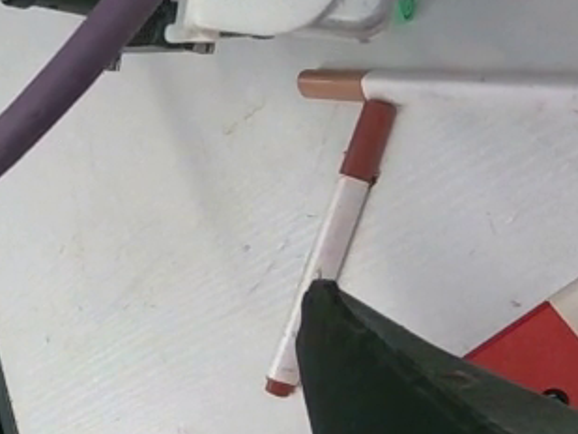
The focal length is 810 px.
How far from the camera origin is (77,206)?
41.9 centimetres

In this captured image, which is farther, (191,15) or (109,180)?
(109,180)

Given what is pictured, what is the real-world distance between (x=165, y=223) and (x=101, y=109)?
7.9cm

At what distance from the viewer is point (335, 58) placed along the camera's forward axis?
35.0 cm

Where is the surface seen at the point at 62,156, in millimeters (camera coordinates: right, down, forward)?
(-124, -33, 430)

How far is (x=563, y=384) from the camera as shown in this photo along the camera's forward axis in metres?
0.271

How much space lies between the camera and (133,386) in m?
0.382

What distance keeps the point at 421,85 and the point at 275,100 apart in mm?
69

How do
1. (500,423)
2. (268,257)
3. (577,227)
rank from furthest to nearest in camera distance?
(268,257), (577,227), (500,423)

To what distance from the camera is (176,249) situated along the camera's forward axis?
1.245 feet

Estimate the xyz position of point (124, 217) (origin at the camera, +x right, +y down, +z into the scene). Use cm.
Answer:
(-8.3, 0.1, 39.9)

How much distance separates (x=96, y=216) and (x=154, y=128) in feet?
0.184

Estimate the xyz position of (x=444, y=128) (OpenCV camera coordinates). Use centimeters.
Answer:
(5.5, -3.3, 32.2)

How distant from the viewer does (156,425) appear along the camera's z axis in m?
0.372

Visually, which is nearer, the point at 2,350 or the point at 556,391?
the point at 556,391

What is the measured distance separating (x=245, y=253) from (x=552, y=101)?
0.135 meters

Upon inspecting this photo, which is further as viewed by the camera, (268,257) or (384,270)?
(268,257)

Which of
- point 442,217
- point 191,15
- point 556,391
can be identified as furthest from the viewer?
point 442,217

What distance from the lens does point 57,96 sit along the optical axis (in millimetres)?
124

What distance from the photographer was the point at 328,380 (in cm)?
13.5

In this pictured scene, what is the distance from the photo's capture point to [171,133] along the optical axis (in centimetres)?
39.1

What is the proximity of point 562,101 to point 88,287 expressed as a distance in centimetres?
23.4

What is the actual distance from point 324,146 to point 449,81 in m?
0.058
